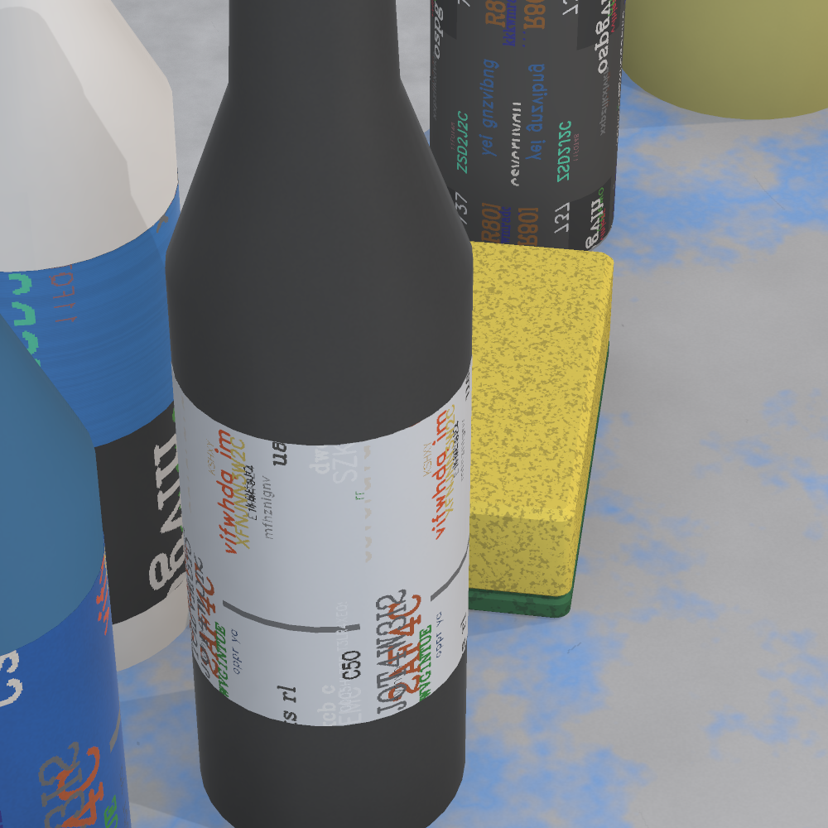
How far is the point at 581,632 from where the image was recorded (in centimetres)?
63.9

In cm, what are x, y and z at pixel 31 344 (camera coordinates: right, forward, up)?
(-8.1, 56.5, 1.5)

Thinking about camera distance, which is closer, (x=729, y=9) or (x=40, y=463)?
(x=40, y=463)

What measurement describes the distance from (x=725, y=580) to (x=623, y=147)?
196 millimetres

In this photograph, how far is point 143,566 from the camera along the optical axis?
0.61 metres

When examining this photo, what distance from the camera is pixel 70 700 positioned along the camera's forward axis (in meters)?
0.48

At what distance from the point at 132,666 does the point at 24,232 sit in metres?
0.13

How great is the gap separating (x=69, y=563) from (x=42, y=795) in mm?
50

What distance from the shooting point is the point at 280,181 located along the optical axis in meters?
0.49

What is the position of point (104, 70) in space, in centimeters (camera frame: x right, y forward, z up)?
(-6.3, 54.7, 7.0)

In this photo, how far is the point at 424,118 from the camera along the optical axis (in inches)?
87.03

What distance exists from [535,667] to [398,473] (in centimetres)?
12.3

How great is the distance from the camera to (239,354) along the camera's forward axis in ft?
1.65

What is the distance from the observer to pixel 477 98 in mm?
721

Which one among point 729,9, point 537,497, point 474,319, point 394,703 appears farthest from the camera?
point 729,9

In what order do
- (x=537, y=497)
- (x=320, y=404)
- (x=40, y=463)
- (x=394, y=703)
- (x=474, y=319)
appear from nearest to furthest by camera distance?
1. (x=40, y=463)
2. (x=320, y=404)
3. (x=394, y=703)
4. (x=537, y=497)
5. (x=474, y=319)

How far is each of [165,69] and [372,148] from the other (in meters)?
1.81

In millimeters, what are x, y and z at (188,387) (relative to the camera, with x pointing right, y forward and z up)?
(-44, 521, 5)

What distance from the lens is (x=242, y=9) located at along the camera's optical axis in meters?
0.48

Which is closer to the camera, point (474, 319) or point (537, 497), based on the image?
point (537, 497)

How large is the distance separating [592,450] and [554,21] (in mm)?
114

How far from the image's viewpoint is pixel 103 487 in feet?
1.95
